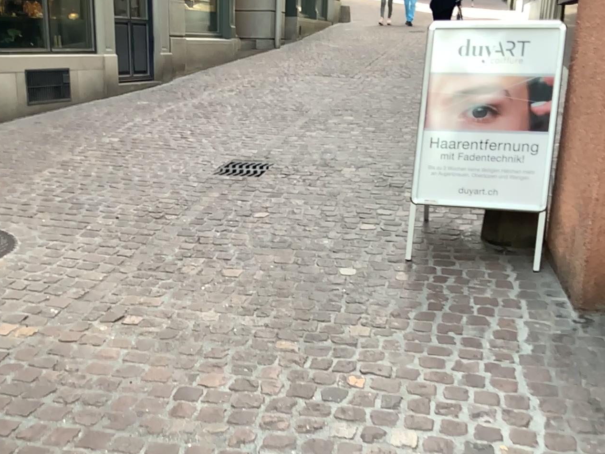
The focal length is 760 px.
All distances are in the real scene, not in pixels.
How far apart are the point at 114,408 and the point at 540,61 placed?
2.52 meters

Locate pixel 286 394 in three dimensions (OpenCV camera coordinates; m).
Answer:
(-0.06, 0.59, 2.63)

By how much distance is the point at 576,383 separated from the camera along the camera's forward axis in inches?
107

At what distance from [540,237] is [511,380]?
123 cm

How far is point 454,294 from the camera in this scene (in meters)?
3.47

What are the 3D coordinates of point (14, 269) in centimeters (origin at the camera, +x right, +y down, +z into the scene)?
(-146, 21, 375)

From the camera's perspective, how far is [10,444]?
2.33 metres

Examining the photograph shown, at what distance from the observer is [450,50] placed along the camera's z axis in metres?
3.80

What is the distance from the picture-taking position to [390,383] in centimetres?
270

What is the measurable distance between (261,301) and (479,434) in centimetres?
129

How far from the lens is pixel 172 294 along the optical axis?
3.49 meters

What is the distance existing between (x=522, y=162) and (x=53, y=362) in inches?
92.1

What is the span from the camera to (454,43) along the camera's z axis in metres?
3.80

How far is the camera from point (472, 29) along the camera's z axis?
3816 millimetres

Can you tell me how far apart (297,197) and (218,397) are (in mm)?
2458

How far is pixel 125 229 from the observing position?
4.34 metres

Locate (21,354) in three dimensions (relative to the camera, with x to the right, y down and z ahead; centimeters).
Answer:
(-111, 50, 290)
